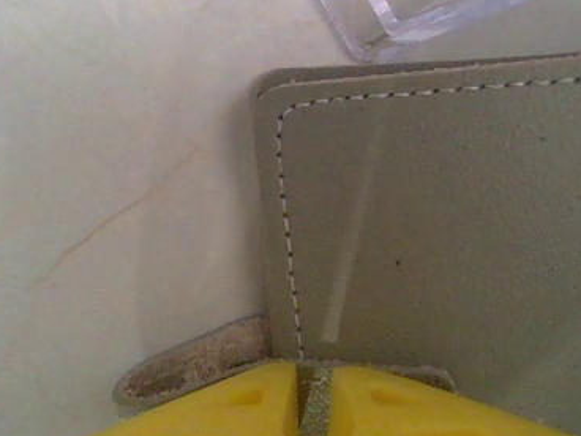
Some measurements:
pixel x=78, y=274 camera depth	0.09 m
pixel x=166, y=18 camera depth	0.09 m
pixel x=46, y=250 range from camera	0.09 m
